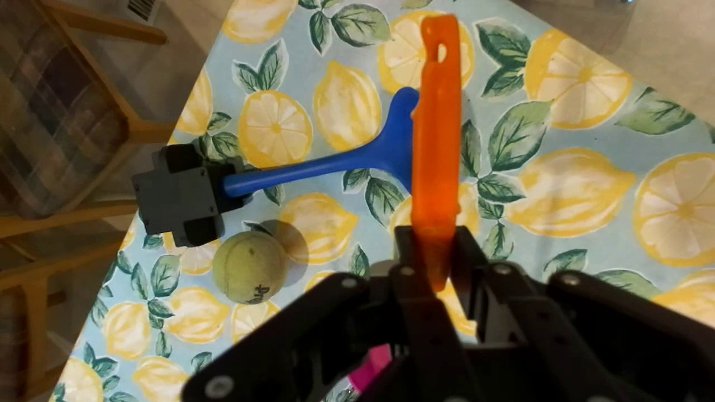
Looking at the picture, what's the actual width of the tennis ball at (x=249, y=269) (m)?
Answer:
Looks like 0.063 metres.
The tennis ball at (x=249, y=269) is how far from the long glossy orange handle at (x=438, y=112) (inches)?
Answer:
Around 9.9 inches, point to point.
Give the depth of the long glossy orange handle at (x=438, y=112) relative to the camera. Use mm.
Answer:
It's roughly 146 millimetres from the lens.
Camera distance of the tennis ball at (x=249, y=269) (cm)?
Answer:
It's roughly 34.6 centimetres from the lens.
